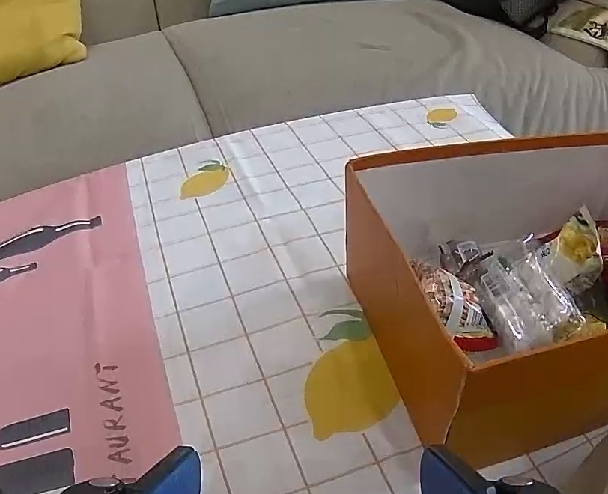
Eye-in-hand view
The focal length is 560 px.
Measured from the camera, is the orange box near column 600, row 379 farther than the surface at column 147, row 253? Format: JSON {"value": false}
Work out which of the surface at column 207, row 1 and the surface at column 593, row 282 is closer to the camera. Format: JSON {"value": "surface at column 593, row 282"}
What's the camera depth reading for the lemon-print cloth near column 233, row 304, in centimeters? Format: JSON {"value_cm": 46.9}
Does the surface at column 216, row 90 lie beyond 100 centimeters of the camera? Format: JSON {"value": false}
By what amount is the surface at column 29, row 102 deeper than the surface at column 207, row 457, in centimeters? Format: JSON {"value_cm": 51.6}
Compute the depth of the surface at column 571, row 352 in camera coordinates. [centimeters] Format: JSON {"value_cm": 27.1}
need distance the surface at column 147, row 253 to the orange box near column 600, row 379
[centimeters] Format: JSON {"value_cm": 41.4}
